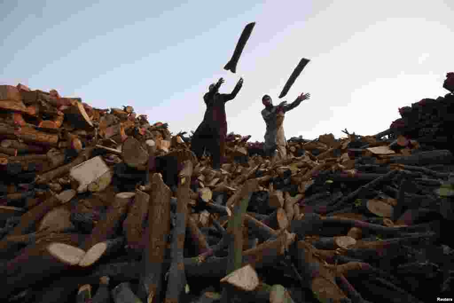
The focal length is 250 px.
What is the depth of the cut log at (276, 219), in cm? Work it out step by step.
Edges: (262, 221), (290, 221)
Physical span: about 33.6 cm
Span in pixels = 290 - 262 = 28 px
Distance from the camera = focal length * physical span / span in pixels = 250 * 33.6 / 28 = 300.0 cm
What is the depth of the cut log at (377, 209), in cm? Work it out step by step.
Edges: (366, 202), (392, 212)
Physical span: about 36.4 cm
Span in pixels = sqrt((392 - 366)^2 + (212 - 202)^2) = 28 px
Distance from the camera = focal length * physical span / span in pixels = 250 * 36.4 / 28 = 325.0 cm
